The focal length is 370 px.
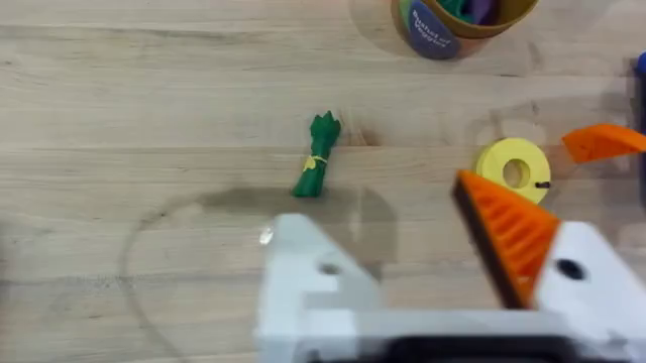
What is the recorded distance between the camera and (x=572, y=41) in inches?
20.81

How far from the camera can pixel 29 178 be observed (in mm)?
401

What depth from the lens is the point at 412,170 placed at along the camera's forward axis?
0.460 m

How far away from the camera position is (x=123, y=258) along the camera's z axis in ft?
1.305

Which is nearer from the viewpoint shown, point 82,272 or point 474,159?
point 82,272

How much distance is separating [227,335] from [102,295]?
13.8cm

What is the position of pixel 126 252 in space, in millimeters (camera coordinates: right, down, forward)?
(-210, 73, 399)

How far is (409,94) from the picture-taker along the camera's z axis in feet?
1.571

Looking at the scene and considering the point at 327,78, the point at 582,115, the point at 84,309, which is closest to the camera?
the point at 84,309

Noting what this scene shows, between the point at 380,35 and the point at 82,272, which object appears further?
the point at 380,35

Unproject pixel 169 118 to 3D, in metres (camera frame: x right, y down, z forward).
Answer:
(-0.178, -0.079, 0.433)

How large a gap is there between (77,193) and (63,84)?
131mm

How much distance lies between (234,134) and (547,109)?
42.0 centimetres

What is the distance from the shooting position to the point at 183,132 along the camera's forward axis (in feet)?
1.417

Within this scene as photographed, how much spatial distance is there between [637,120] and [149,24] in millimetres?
667

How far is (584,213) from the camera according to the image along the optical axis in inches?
18.89

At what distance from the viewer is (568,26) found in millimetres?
532
